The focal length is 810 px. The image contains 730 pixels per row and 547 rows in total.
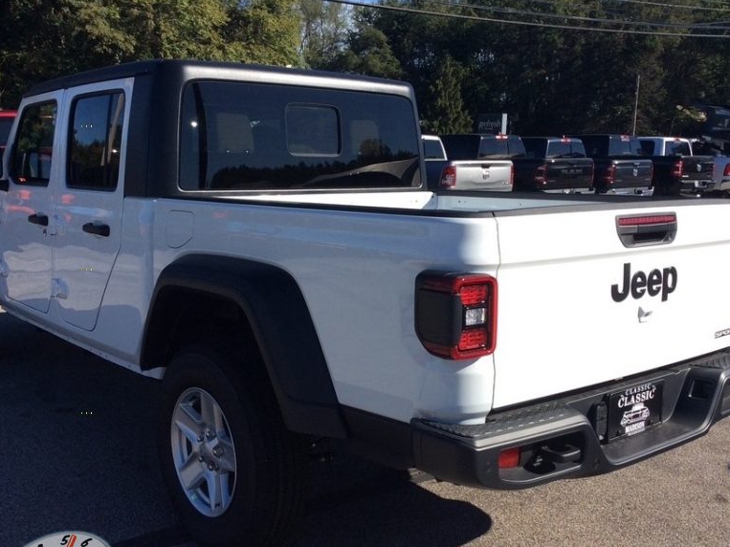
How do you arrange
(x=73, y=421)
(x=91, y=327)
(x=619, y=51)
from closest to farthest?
(x=91, y=327) → (x=73, y=421) → (x=619, y=51)

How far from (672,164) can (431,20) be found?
39610 millimetres

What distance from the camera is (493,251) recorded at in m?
2.59

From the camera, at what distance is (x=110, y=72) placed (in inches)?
163

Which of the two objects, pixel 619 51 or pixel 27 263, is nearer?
pixel 27 263

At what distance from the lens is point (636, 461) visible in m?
3.02

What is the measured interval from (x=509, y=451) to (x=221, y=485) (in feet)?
4.44

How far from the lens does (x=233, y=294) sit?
10.1ft

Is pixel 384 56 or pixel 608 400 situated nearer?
pixel 608 400

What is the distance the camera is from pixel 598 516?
12.7 ft

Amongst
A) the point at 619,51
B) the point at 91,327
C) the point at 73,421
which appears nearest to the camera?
the point at 91,327

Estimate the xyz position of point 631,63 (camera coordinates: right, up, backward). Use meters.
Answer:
(16.29, 12.82, -49.56)

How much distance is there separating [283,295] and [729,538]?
2.32 meters

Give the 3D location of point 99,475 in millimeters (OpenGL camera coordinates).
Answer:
(-1400, -1069, -4221)

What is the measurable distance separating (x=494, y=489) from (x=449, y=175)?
1285cm

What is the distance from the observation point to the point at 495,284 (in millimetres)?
2604

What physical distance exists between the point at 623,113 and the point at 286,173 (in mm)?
51244

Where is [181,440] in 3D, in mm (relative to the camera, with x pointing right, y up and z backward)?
(-830, -754, -3615)

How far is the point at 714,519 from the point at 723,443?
1150 mm

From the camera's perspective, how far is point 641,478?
4.31 meters

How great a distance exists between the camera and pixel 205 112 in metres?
3.96

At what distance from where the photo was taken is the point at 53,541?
3513 millimetres
